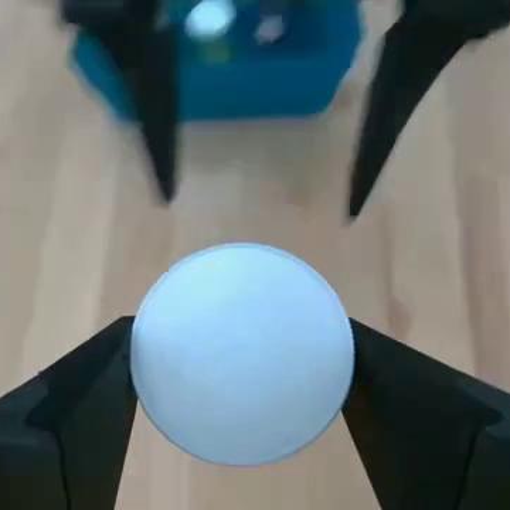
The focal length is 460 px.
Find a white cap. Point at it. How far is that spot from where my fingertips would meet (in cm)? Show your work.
Where the fingertips would meet: at (237, 339), depth ≈ 11.0 cm
White cap: at (242, 346), depth ≈ 9.2 cm
Ahead = object depth − fingertip depth = 9.2 − 11.0 = -1.8 cm
Right of the fingertips ≈ -0.1 cm
Down from the fingertips ≈ -0.2 cm
Distance = √(ahead² + right² + down²) = √((-1.8)² + (-0.1)² + (-0.2)²) = 1.8 cm
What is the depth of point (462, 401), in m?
0.065
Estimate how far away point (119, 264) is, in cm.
31.7
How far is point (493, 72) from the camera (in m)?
0.325
